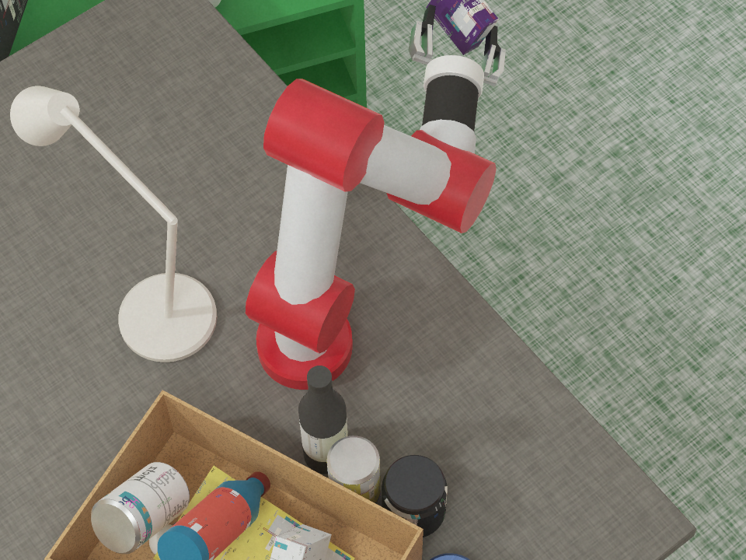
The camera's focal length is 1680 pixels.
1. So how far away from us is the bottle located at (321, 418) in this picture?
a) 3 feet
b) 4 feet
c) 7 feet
c) 7 feet
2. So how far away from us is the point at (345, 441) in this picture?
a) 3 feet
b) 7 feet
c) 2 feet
b) 7 feet
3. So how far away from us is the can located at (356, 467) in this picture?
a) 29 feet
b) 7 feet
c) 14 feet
b) 7 feet
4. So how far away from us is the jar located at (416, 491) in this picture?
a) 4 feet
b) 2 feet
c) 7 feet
c) 7 feet
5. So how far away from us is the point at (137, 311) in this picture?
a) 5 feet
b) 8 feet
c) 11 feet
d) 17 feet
b) 8 feet
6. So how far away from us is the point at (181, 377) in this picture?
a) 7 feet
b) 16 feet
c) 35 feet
a) 7 feet
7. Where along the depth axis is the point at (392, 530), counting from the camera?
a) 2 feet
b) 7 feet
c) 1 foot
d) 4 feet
b) 7 feet
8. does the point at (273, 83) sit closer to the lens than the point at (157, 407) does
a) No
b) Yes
a) No
